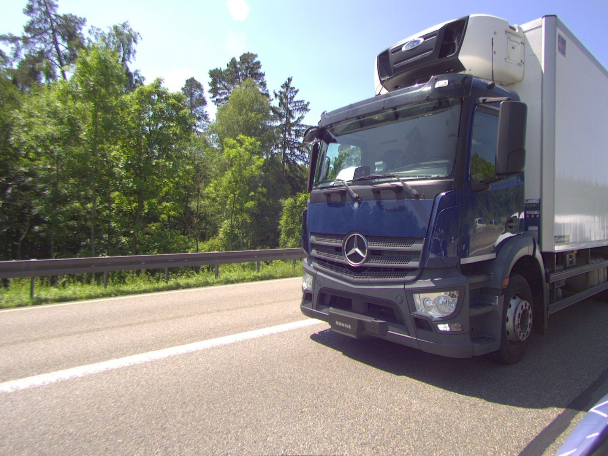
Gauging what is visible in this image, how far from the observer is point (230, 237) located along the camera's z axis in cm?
2338

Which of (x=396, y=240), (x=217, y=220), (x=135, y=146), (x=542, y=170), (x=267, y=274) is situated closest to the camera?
(x=396, y=240)

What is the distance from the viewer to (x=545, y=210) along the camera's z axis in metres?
4.57

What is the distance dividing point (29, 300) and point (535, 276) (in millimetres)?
8409

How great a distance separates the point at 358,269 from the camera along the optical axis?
4498 mm

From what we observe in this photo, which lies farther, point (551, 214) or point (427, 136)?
point (427, 136)

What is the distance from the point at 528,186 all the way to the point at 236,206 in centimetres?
2180

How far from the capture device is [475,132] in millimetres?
4734

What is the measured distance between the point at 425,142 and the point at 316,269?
7.58 feet

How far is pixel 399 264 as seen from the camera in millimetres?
3807

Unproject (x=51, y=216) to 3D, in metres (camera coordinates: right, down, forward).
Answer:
(-11.62, -0.49, 17.21)

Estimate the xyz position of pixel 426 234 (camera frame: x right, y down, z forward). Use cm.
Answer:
(117, 6, 362)

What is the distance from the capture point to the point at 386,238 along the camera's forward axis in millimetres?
3954

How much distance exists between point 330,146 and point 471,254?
2.49m

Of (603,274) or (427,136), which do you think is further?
(603,274)

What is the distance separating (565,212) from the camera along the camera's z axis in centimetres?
480

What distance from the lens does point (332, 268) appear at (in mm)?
4578

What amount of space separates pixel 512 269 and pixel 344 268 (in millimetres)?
1821

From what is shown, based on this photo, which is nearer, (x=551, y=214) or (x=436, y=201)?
(x=436, y=201)

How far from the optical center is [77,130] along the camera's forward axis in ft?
52.0

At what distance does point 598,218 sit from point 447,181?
12.4ft

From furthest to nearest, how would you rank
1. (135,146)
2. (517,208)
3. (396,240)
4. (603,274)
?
(135,146) → (603,274) → (517,208) → (396,240)

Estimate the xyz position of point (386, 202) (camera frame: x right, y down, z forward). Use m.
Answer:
(0.87, -0.25, 3.97)
